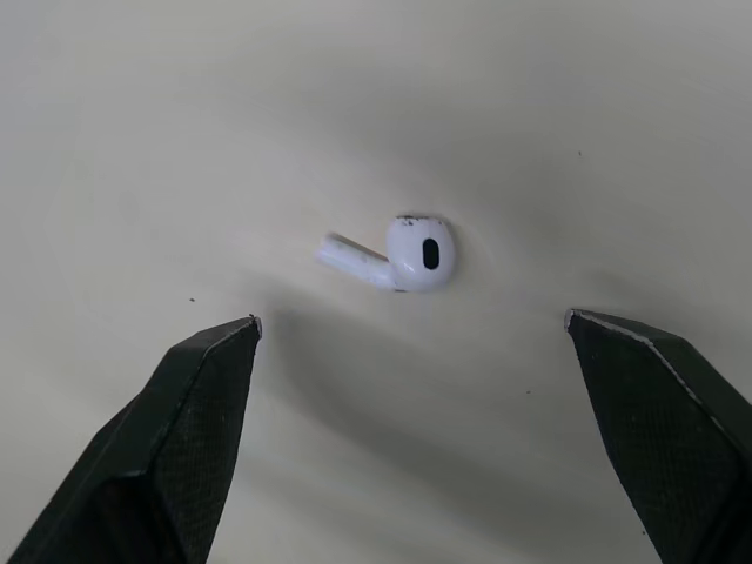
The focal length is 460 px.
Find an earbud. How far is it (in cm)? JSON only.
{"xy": [418, 264], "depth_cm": 10.0}
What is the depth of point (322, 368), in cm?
11.1
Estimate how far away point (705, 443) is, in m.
0.061
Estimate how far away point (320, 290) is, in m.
0.109
